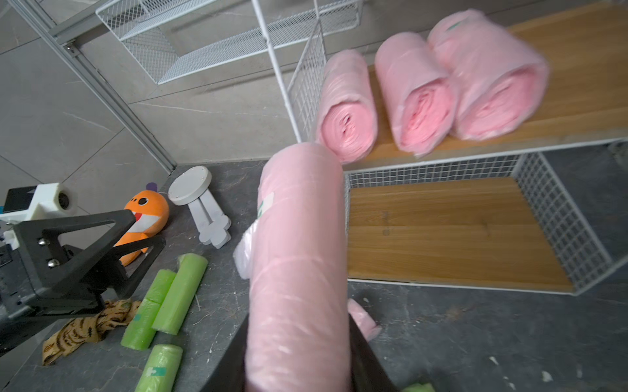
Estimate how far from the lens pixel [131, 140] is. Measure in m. 0.757m from the camera.
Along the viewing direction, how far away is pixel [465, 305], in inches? Looks like 12.4in.
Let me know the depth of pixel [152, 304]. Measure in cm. Pixel [152, 304] sits about 42.9cm away.
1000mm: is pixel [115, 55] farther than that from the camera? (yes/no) No
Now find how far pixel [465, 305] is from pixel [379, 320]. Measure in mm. 121mm
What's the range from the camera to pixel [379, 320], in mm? Looks like 335mm.
